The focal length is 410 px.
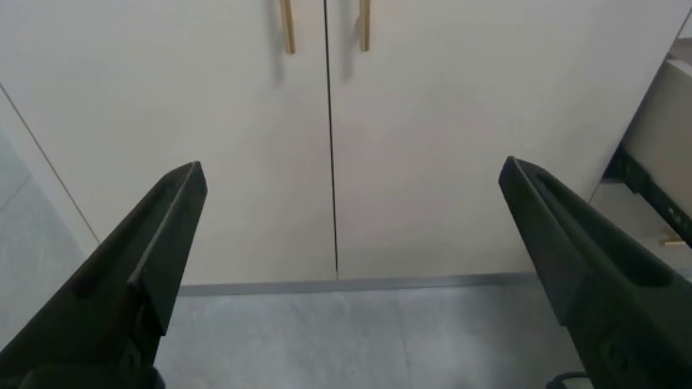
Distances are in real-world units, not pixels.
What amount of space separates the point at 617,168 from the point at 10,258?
848 mm

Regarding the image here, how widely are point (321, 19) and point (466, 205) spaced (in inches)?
14.10

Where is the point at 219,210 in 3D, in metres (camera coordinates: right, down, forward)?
(-0.195, 0.025, 0.608)

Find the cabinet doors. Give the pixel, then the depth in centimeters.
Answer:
(450, 125), 53.3 centimeters

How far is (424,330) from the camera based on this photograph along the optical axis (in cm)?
78.1

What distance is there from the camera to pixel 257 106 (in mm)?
496

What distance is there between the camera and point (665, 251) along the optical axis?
2.429ft

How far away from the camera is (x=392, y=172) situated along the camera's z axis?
58.1 centimetres

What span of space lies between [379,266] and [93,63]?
0.528m

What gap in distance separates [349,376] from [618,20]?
644 millimetres

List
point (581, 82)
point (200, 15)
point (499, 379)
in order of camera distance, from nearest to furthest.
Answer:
point (200, 15) < point (581, 82) < point (499, 379)

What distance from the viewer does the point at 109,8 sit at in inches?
15.97

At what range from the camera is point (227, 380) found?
709 millimetres

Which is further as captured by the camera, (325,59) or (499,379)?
(499,379)

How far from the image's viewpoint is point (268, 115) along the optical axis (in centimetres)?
50.5

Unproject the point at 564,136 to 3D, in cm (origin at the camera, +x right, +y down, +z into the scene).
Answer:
(29.1, -7.8, 55.5)

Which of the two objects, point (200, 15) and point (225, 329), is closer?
point (200, 15)

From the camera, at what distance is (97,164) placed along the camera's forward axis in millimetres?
538
